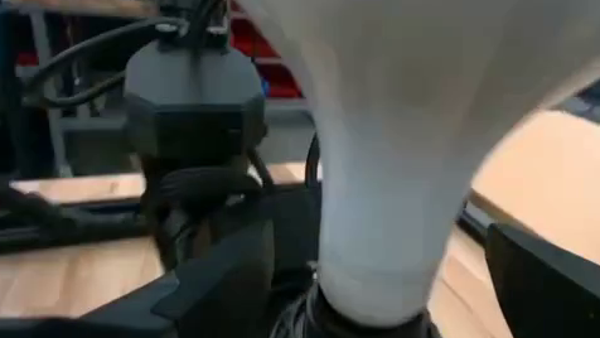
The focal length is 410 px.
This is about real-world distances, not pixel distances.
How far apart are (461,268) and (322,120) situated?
0.438m

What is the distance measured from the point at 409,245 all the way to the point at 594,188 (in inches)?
30.13

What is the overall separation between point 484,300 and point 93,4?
1.843 metres

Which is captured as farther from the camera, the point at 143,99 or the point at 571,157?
the point at 571,157

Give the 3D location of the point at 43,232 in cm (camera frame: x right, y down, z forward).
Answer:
(-27.2, 6.8, 46.7)

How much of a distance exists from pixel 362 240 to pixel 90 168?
2.258 metres

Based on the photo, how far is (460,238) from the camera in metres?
0.524

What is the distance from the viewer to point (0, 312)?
39.0cm

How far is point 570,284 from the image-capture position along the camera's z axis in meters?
0.068

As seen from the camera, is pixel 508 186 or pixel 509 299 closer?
pixel 509 299

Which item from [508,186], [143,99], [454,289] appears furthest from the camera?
[508,186]

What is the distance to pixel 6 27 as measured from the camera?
1713 mm

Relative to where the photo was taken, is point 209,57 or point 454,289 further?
point 454,289

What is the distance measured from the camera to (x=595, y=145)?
2.906 feet

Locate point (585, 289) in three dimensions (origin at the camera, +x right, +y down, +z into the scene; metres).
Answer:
(0.049, 0.021, 0.064)

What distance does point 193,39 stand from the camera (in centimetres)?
21.1

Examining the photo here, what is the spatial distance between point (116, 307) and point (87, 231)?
466 millimetres

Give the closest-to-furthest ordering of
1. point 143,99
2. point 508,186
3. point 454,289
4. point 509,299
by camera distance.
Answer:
point 509,299 → point 143,99 → point 454,289 → point 508,186

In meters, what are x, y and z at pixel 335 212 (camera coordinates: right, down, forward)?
(0.010, 0.011, 0.105)

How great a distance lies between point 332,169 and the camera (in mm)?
100

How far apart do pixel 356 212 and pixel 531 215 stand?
0.589m

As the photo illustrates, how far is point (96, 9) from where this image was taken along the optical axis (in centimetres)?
173.0

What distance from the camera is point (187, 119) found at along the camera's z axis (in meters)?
0.191
